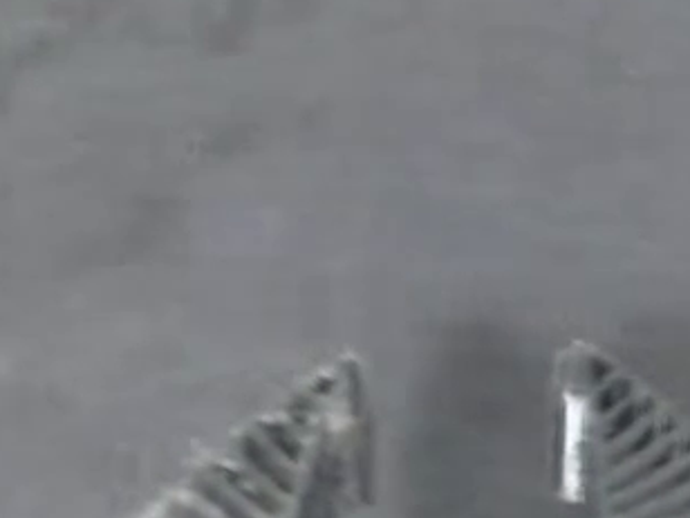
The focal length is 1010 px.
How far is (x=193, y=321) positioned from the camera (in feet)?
0.460

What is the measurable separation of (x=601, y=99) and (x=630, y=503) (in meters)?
0.058

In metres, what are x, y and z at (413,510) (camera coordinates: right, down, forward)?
(0.009, 0.034, 0.137)

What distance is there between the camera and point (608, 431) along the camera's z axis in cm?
10.9

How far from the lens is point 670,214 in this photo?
0.439 feet

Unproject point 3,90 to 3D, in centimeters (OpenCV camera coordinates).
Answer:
(-4.5, -2.2, 14.2)

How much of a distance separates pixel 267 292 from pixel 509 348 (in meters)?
0.034

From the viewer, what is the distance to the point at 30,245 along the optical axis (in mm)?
142

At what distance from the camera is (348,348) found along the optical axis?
0.138 metres

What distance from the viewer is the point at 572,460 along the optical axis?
0.113m

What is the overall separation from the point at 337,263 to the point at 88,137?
1.46 inches

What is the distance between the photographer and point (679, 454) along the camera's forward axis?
10.4 cm

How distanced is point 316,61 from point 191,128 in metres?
0.019

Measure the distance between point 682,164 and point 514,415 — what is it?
4.1 centimetres

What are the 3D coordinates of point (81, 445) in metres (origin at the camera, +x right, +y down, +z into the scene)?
(-0.035, 0.025, 0.142)

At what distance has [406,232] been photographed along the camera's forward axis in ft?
0.450

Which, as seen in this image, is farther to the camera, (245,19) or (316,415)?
(245,19)

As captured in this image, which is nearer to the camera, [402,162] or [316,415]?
[316,415]

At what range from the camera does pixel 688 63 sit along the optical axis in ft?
0.437

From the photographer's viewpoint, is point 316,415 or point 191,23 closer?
point 316,415

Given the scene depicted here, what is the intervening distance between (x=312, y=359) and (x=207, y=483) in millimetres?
38
